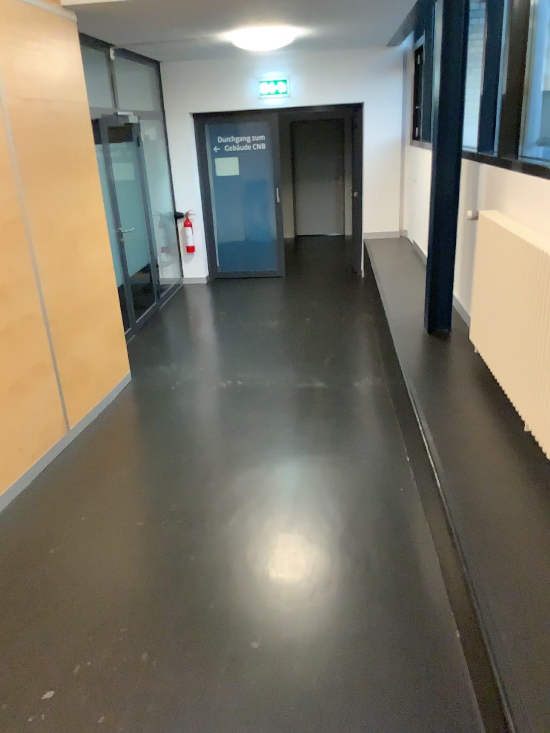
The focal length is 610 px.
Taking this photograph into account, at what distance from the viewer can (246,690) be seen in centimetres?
184

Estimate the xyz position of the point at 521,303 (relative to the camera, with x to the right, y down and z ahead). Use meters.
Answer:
(1.08, -0.24, 2.64)

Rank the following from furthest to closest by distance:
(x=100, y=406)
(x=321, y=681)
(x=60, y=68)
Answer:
(x=100, y=406) → (x=60, y=68) → (x=321, y=681)

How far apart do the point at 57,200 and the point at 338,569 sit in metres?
2.69

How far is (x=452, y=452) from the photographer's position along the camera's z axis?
2.57 metres

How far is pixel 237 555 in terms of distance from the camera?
2.51m

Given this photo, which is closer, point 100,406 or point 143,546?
point 143,546

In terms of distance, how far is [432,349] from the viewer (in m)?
3.75

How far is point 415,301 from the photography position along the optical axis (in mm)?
4941

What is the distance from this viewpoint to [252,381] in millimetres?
4664

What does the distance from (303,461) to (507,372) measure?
1.17 meters

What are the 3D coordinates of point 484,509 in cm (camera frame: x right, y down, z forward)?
(76, 54, 218)

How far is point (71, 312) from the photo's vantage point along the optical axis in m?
3.80

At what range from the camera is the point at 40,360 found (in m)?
3.36

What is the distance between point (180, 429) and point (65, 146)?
6.23 ft

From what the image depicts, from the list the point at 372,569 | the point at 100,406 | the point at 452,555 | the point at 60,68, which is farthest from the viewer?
the point at 100,406

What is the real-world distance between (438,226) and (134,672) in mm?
3323

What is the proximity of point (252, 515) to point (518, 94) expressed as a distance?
267cm

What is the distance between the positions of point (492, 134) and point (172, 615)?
122 inches

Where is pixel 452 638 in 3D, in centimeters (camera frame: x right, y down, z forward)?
(57, 89, 193)

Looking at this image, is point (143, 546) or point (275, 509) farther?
point (275, 509)

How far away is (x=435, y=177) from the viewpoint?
4195 millimetres

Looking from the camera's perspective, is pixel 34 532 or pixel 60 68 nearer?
pixel 34 532
